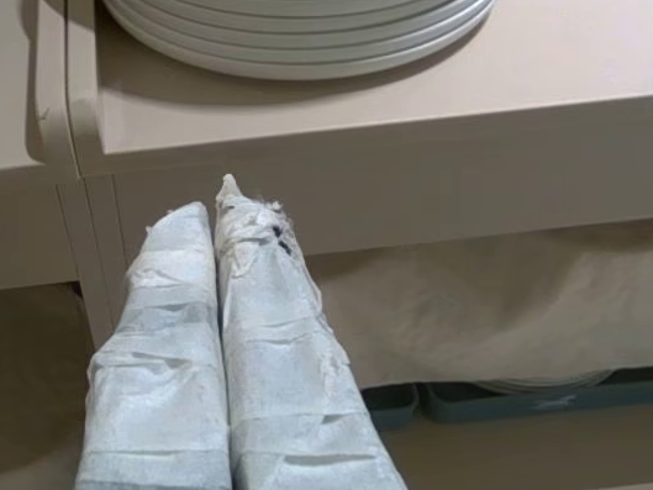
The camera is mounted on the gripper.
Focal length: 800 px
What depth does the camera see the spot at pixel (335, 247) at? ~47.4 centimetres
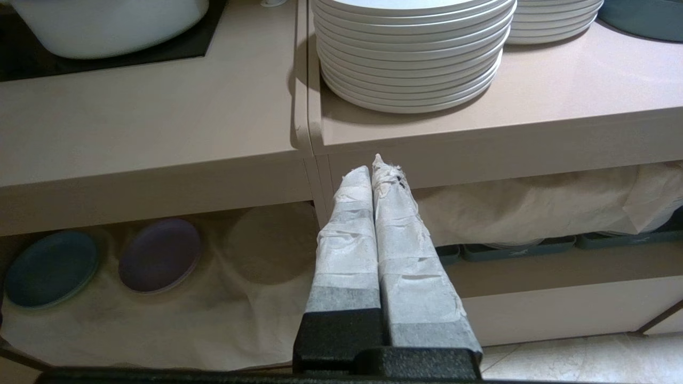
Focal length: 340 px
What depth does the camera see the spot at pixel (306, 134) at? ~38.2 centimetres
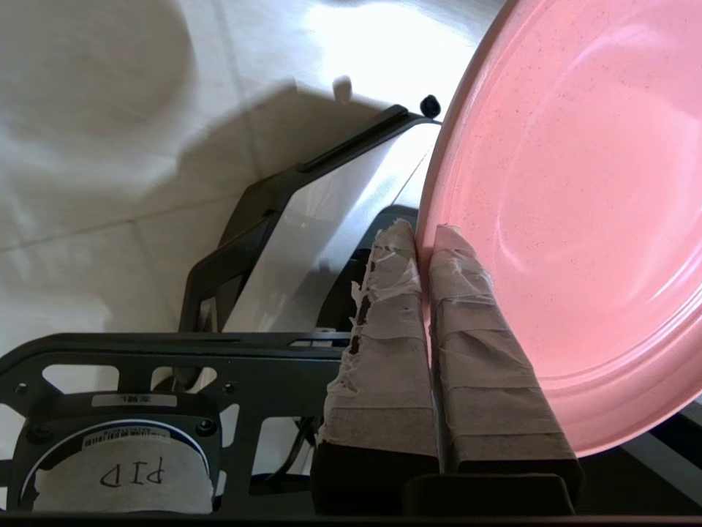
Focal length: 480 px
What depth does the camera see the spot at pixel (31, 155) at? ~59.6 centimetres
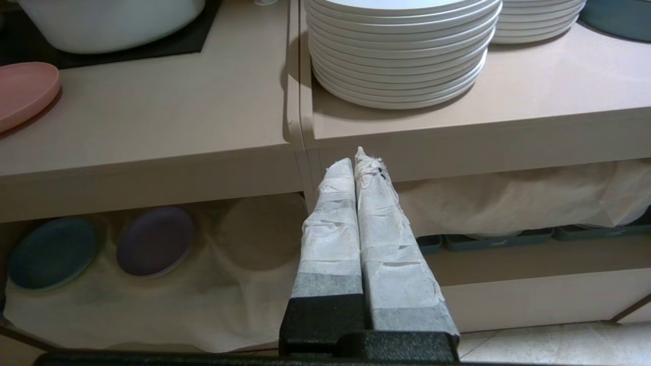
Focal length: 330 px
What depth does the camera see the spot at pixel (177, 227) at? ~82.5 centimetres
